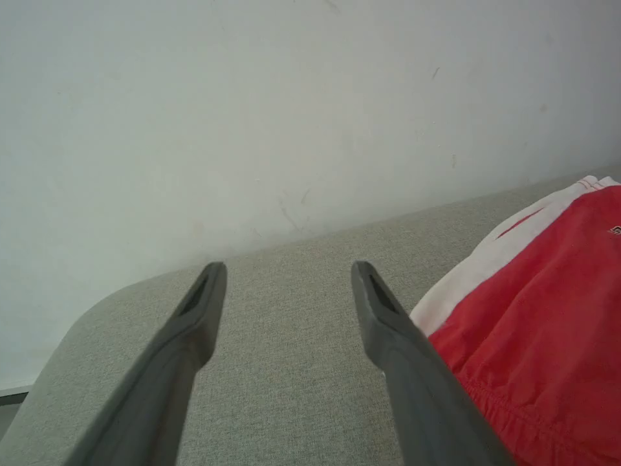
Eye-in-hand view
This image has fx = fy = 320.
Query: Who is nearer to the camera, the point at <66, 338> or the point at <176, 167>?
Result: The point at <66, 338>.
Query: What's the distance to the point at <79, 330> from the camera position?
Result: 0.365 m.
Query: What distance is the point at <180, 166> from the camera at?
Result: 0.446 m.
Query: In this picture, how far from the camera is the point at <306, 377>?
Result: 0.223 m.
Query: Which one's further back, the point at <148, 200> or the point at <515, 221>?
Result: The point at <148, 200>.
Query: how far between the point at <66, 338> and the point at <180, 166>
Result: 0.260 m.
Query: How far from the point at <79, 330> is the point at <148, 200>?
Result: 0.200 m.
